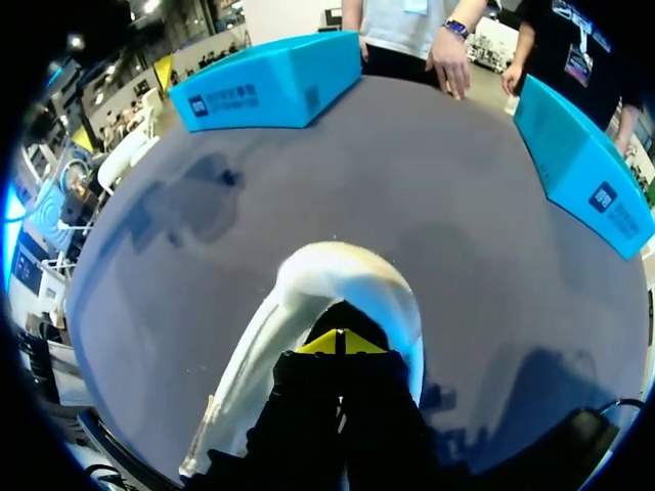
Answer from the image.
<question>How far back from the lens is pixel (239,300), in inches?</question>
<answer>~7 in.</answer>
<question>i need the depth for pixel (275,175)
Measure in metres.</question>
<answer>~0.25 m.</answer>
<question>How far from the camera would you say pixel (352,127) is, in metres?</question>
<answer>~0.30 m.</answer>
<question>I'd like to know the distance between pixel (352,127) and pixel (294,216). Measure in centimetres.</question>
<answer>~19 cm.</answer>
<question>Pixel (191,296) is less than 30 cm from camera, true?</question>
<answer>Yes.</answer>
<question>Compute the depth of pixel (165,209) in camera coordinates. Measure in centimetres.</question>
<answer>~26 cm.</answer>
